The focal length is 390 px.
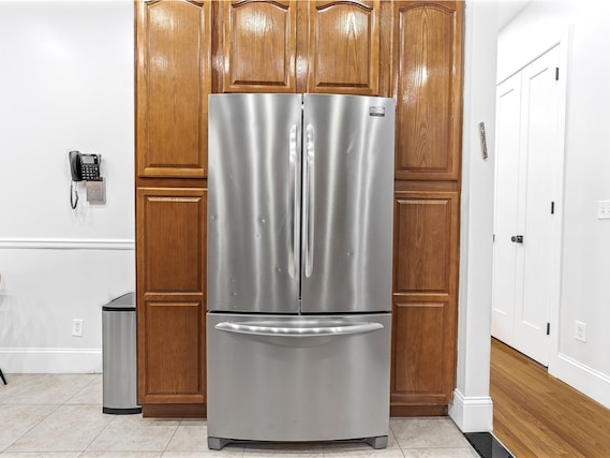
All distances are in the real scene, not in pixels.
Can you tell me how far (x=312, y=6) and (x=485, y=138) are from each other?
1.16 m

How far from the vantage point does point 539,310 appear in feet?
10.2

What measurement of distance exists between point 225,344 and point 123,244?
4.64 ft

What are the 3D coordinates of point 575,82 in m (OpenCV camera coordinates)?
(1.90, -1.03, 2.78)

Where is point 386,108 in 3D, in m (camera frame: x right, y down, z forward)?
(0.40, -0.58, 1.92)

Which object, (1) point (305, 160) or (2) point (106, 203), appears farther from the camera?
(2) point (106, 203)

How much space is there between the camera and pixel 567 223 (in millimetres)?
2802

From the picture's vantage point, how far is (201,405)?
7.39 feet

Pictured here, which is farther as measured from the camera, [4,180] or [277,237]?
[4,180]

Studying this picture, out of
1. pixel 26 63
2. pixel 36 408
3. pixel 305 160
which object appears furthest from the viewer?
pixel 26 63

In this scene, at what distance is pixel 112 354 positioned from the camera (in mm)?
2283

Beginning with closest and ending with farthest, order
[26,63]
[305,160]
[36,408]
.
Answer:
[305,160] < [36,408] < [26,63]

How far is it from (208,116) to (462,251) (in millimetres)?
1520

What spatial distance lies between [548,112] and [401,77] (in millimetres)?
1597

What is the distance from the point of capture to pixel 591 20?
263 centimetres

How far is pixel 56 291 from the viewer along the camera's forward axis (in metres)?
2.87

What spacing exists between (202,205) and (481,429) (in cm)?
193

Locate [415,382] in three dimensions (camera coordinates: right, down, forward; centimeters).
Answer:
(62, 86, 221)

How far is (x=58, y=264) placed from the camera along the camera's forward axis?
2866 mm

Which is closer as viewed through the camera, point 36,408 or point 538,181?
point 36,408

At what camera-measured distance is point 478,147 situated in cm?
210

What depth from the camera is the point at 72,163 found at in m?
2.72

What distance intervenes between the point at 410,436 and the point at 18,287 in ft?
9.29
